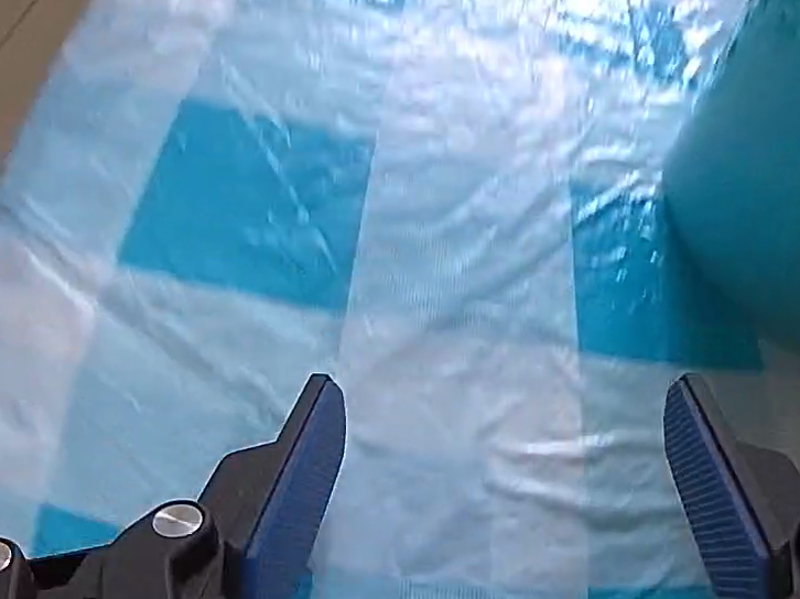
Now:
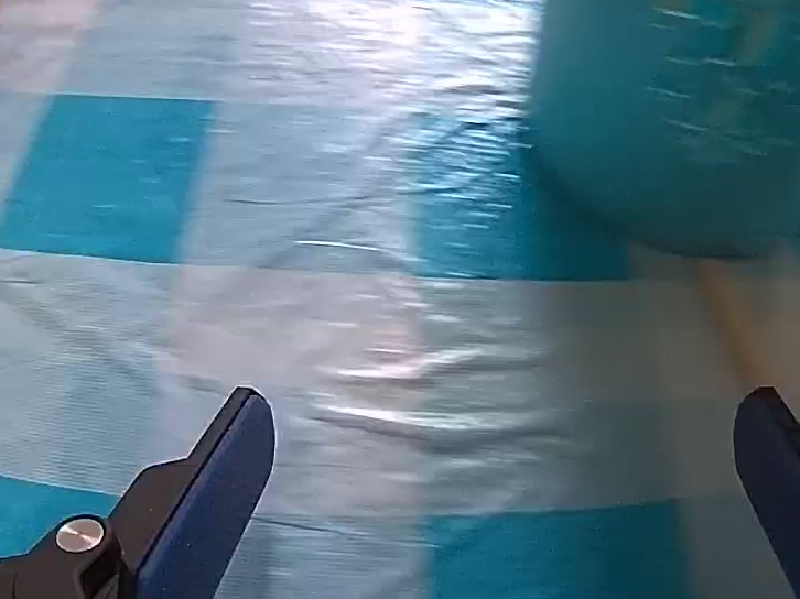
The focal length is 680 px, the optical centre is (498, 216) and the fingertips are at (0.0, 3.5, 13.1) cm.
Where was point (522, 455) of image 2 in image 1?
[668, 534]
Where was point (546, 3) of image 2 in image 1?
[705, 89]
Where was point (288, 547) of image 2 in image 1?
out of view
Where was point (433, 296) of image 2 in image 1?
[597, 376]
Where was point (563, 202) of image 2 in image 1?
[704, 287]
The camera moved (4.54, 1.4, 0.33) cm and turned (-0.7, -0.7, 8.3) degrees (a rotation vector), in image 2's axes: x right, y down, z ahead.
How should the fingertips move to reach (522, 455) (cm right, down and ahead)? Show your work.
In image 1: (668, 534)
Lens distortion: too large to triangulate
Estimated depth ≈ 13.5 cm
Right of the camera ≈ 0.5 cm
Down from the camera ≈ 5.0 cm
Offset = (right, down, depth) - fingertips = (0.5, 5.0, 13.5) - (0.0, 3.5, 13.1) = (0.5, 1.5, 0.4) cm
If I closed now, would that point be between the fingertips? maybe
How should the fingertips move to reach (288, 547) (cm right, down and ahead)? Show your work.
In image 1: out of view, so can't triangulate
Estimated depth ≈ 11.3 cm
Right of the camera ≈ -4.0 cm
Down from the camera ≈ 6.3 cm
Offset = (right, down, depth) - fingertips = (-4.0, 6.3, 11.3) - (0.0, 3.5, 13.1) = (-4.0, 2.8, -1.8) cm
If I closed now, would that point be between the fingertips? no
